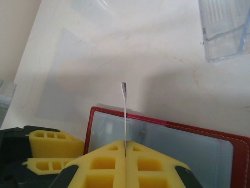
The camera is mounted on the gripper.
Determine whether the surface at (162, 16) is positioned farther from the camera than the surface at (205, 110).
[A] Yes
[B] No
Answer:
A
depth from camera for the surface at (71, 119)
[A] 49.6 cm
[B] 226.0 cm
[C] 105.9 cm
[D] 23.2 cm
Answer:
D
How far does the camera sit from the surface at (240, 164)?
[A] 9.5 cm
[B] 5.0 cm
Answer:
A
what is distance of the surface at (156, 61) to the camera
[A] 26.6 cm
[B] 44.5 cm
[C] 74.6 cm
[D] 15.9 cm
Answer:
D
Can you tell how far the surface at (7, 162) is from the camera?
[A] 9.6 cm
[B] 21.7 cm
[C] 14.4 cm
[D] 6.4 cm
Answer:
C
In this picture, how far from the camera is the surface at (51, 48)?
[A] 36.5 cm
[B] 8.4 cm
[C] 4.0 cm
[D] 17.5 cm
Answer:
A
